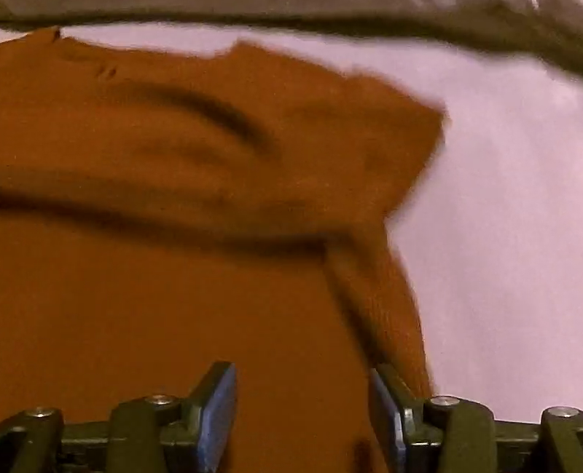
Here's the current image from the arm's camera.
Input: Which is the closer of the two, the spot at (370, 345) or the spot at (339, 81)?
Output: the spot at (370, 345)
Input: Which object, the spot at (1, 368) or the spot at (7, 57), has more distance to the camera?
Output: the spot at (7, 57)
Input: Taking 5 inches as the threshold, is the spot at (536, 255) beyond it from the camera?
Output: yes
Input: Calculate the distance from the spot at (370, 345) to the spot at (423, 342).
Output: 0.8 inches
